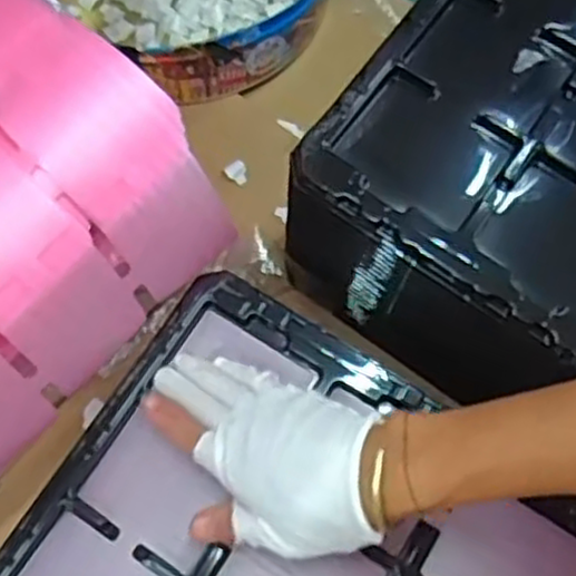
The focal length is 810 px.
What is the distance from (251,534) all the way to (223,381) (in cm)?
10.2

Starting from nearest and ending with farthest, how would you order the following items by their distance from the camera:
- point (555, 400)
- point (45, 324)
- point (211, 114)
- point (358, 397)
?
point (555, 400)
point (45, 324)
point (358, 397)
point (211, 114)

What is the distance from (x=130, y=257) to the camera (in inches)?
19.44

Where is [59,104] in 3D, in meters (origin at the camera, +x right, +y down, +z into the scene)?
(-0.133, -0.107, 0.464)

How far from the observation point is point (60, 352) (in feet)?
1.59

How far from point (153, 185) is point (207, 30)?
12.50 inches

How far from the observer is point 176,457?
539mm

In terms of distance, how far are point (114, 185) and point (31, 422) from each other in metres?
0.15

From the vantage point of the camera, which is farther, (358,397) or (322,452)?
(358,397)

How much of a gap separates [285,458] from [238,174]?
322 mm

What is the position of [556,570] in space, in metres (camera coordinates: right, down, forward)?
(0.166, 0.175, 0.521)

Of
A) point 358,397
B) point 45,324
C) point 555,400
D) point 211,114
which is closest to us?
point 555,400

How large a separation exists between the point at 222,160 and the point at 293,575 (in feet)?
1.18

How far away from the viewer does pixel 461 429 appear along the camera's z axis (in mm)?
439

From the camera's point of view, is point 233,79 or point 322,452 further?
point 233,79

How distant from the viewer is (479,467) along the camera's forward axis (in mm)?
426

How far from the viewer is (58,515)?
0.53 metres

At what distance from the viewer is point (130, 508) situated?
532 mm

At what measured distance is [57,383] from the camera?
1.611 feet

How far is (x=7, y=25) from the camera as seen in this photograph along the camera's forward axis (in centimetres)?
47.5

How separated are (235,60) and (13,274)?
0.34 metres

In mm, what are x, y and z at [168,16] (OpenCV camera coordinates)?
(-112, -255, 747)

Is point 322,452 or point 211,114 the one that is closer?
point 322,452
